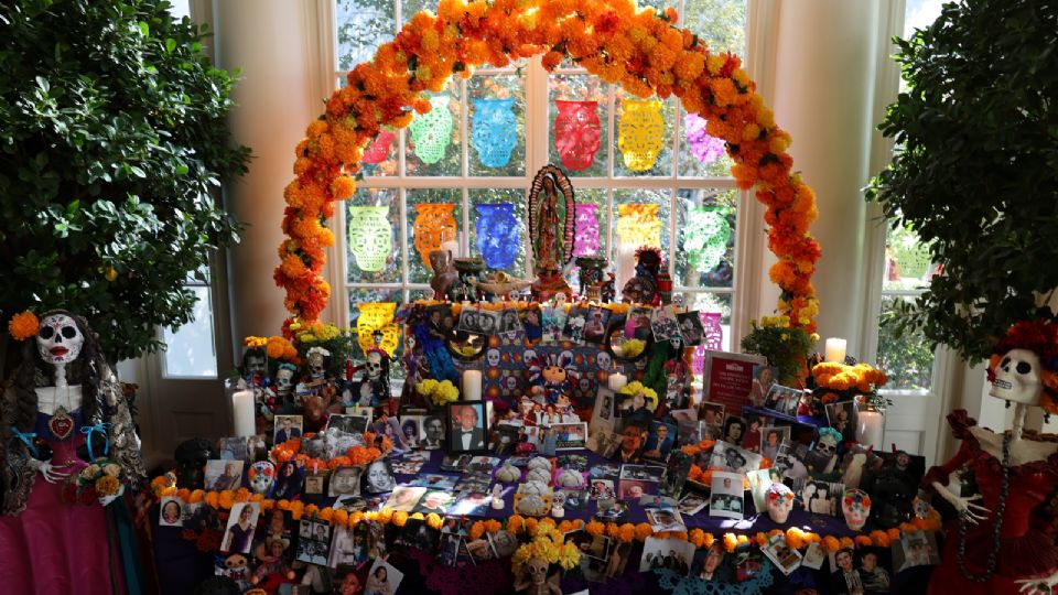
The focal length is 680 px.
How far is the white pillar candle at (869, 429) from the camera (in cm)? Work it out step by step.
Edge pixels: (871, 409), (869, 448)
Real size ~ 17.7 cm
Size in the image = sqrt((871 - 869)**2 + (448 - 409)**2) = 39 px
Distance = focal length * real size / size in the image = 680 * 17.7 / 39 = 308.6 cm
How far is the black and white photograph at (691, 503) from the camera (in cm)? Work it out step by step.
Edge pixels: (678, 503), (708, 503)
Real size ~ 12.5 cm
Size in the image = 708 - 678 = 30 px
Distance = focal length * real size / size in the image = 680 * 12.5 / 30 = 283.3 cm
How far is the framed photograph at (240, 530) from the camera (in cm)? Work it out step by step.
Edge pixels: (247, 502), (234, 553)
Real size ~ 22.1 cm
Size in the image = sqrt((247 - 234)**2 + (553 - 502)**2) = 53 px
Distance = focal length * real size / size in the image = 680 * 22.1 / 53 = 283.5 cm
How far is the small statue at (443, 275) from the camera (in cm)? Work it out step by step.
Edge pixels: (442, 249), (445, 300)
Real size ~ 27.0 cm
Size in the image = sqrt((445 - 442)**2 + (300 - 249)**2) = 51 px
Distance = focal length * real size / size in the image = 680 * 27.0 / 51 = 360.0 cm
